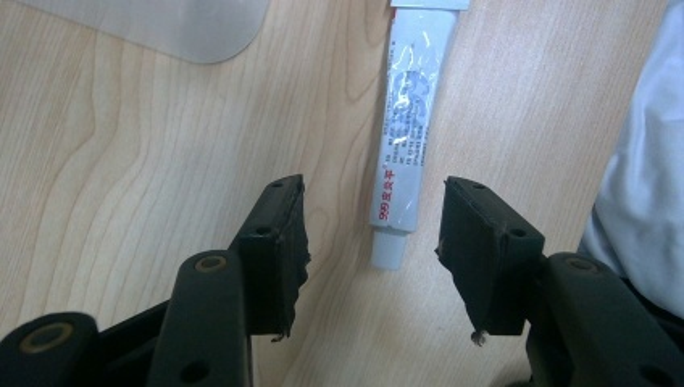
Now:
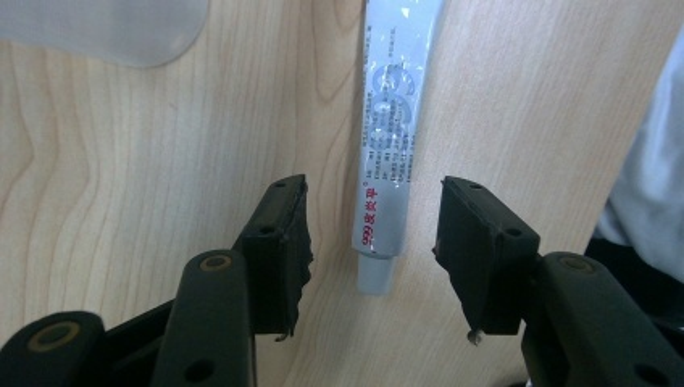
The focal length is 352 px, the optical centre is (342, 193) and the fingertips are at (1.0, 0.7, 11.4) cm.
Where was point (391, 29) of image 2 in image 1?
[411, 44]
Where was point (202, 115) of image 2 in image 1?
[246, 106]
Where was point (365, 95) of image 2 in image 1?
[387, 94]
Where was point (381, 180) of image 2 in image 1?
[398, 164]
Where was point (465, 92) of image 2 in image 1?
[470, 101]
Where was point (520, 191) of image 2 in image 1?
[517, 191]
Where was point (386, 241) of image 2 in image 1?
[401, 217]
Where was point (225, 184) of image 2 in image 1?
[258, 166]
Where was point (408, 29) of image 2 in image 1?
[425, 45]
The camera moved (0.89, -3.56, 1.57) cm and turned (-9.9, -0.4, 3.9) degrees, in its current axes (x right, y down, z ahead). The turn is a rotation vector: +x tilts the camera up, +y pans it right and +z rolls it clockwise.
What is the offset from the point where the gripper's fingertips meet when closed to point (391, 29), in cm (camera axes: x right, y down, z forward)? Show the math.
Match in image 1: (411, 44)
Lens distortion: small
With the camera's turn undone = (411, 44) rotated by (9.9, 0.4, -3.9) degrees = (407, -40)
Disparity in y = -40 - 29 = -69 px
Pixels from centre = -40 - 193 = -233 px
Depth = (focal length * move down - pixels from centre * move ahead) / disparity = (352 * (-3.56) - (-233) * 1.57) / (-69) = (-1253.12 - (-365.81)) / (-69) = -887.31 / (-69) = 12.9 cm
Right of the camera = (x - centre x) * depth / focal length = (391 - 342) * 12.9 / 352 = 1.8 cm
Down from the camera = (y - centre y) * depth / focal length = (29 - 193) * 12.9 / 352 = -6.0 cm
From the fingertips = (right, down, depth) - fingertips = (1.8, -6.0, 12.9) - (1.0, 0.7, 11.4) = (0.8, -6.7, 1.5) cm
Between the fingers? no
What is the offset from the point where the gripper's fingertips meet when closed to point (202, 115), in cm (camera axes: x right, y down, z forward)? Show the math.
Match in image 1: (246, 106)
Lens distortion: small
With the camera's turn undone = (246, 106) rotated by (9.9, 0.4, -3.9) degrees = (235, 45)
Disparity in y = 45 - 115 = -70 px
Pixels from centre = 45 - 193 = -148 px
Depth = (focal length * move down - pixels from centre * move ahead) / disparity = (352 * (-3.56) - (-148) * 1.57) / (-70) = (-1253.12 - (-232.36)) / (-70) = -1020.76 / (-70) = 14.6 cm
Right of the camera = (x - centre x) * depth / focal length = (202 - 342) * 14.6 / 352 = -5.8 cm
Down from the camera = (y - centre y) * depth / focal length = (115 - 193) * 14.6 / 352 = -3.2 cm
From the fingertips = (right, down, depth) - fingertips = (-5.8, -3.2, 14.6) - (1.0, 0.7, 11.4) = (-6.8, -3.9, 3.2) cm
Between the fingers? no
